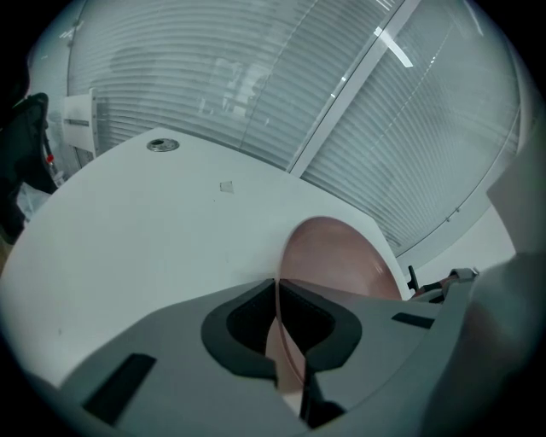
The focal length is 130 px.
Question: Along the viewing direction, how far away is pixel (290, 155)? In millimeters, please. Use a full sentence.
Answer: From the lens, pixel (290, 155) is about 322 millimetres away.

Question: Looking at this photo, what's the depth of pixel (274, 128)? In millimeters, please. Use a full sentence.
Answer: In this image, the depth of pixel (274, 128) is roughly 275 millimetres.

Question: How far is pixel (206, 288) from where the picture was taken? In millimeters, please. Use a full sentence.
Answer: The estimated depth of pixel (206, 288) from the camera is 100 millimetres.

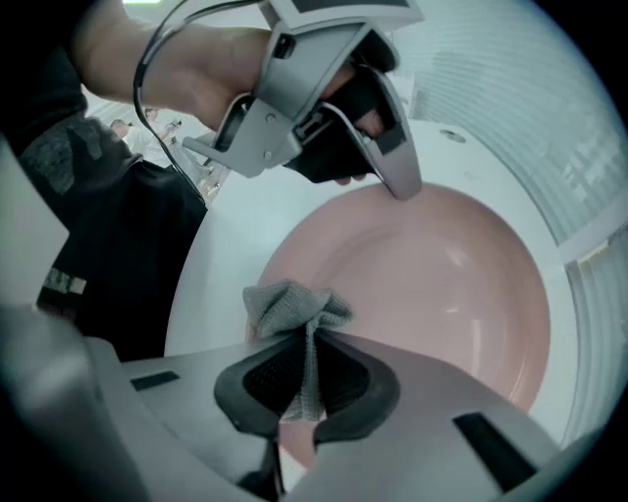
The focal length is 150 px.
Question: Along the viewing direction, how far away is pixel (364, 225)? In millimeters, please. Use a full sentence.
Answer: From the lens, pixel (364, 225) is about 137 millimetres away.

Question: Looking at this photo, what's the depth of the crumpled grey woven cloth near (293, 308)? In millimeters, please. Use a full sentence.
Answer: In this image, the depth of the crumpled grey woven cloth near (293, 308) is roughly 109 millimetres.

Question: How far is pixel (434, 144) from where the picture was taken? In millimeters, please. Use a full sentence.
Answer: The estimated depth of pixel (434, 144) from the camera is 199 millimetres.

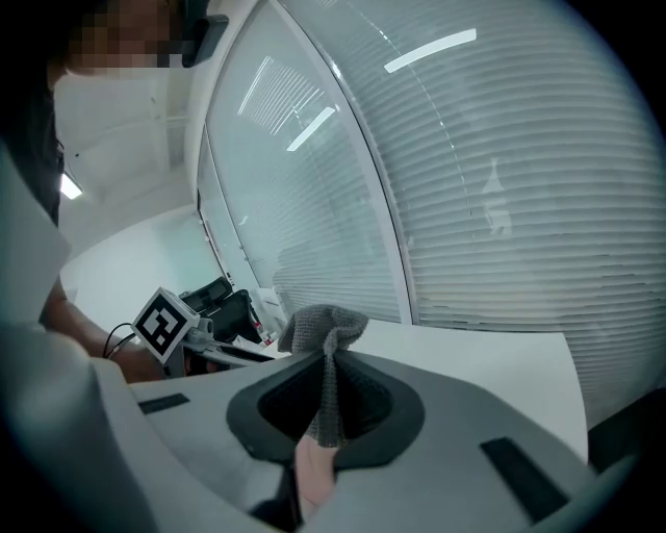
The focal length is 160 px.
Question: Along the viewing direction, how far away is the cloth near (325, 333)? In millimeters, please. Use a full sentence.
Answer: From the lens, the cloth near (325, 333) is about 112 millimetres away.

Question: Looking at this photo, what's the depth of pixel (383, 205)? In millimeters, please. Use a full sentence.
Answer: In this image, the depth of pixel (383, 205) is roughly 332 millimetres.

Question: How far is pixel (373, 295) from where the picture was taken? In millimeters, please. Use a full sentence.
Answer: The estimated depth of pixel (373, 295) from the camera is 471 millimetres.

